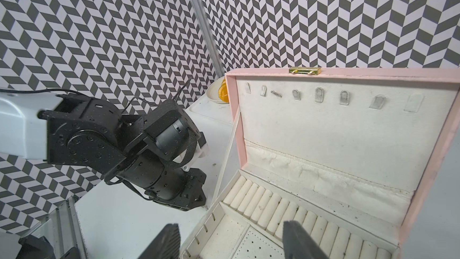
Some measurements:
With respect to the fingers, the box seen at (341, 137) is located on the right.
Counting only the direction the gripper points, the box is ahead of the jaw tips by 0.123 meters.
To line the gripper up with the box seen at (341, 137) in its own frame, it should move 0.143 meters to the right and 0.021 meters down.
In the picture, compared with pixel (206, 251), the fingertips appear higher.
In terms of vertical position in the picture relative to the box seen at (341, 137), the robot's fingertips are further down.
